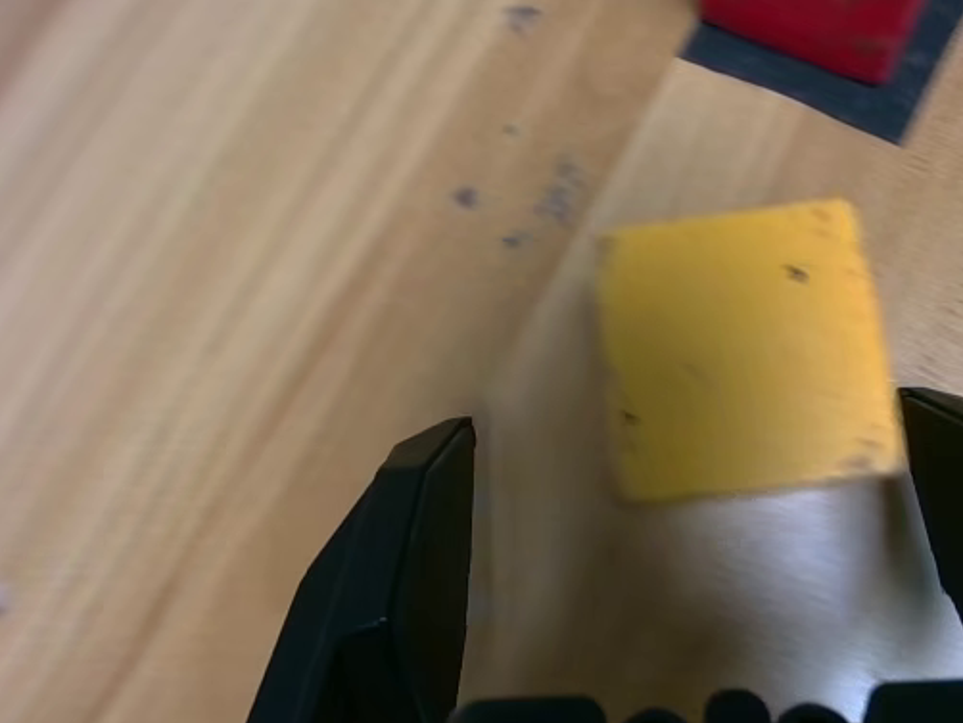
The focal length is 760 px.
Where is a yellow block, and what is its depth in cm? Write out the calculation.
Pixel: (745, 355)
Edge pixels: (727, 216), (764, 490)
Size in the image = √((764 − 727)² + (490 − 216)²) = 276 px
Actual size ≈ 4.4 cm
Distance = focal length × actual size ÷ size in the image = 760 × 4.4 ÷ 276 = 12.1 cm
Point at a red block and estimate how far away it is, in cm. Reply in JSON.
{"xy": [831, 0], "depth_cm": 13.8}
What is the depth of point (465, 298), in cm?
15.3
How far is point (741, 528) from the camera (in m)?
0.140
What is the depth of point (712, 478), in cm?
11.5
